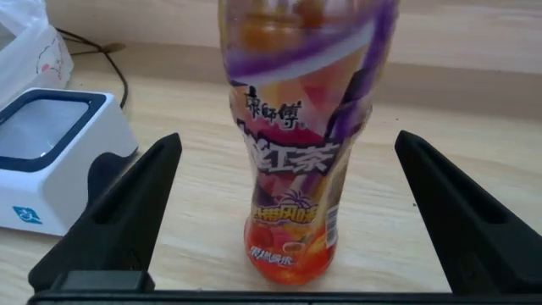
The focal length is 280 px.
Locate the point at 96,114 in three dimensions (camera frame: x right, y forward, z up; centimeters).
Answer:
(-14.5, 23.3, 3.2)

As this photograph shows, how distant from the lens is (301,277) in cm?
17.5

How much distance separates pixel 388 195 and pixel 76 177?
25.8 centimetres

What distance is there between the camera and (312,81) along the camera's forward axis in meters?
0.082

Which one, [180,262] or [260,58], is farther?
[180,262]

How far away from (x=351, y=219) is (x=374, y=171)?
6.3cm

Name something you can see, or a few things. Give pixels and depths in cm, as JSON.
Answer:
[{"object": "bottle", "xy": [295, 169], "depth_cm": 11.3}]

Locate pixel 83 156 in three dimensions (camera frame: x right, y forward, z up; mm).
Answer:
(-147, 220, -3)

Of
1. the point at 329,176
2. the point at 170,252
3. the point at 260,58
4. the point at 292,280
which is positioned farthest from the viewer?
the point at 170,252

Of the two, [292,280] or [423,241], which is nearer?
[292,280]

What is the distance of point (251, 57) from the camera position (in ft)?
0.272

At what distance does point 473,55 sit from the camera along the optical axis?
0.400m

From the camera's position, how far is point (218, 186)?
0.259 m

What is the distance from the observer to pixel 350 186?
0.837 feet

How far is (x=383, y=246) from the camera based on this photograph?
0.212 m

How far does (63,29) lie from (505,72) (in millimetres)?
791

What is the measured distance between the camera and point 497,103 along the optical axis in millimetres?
346

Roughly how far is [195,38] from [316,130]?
478mm
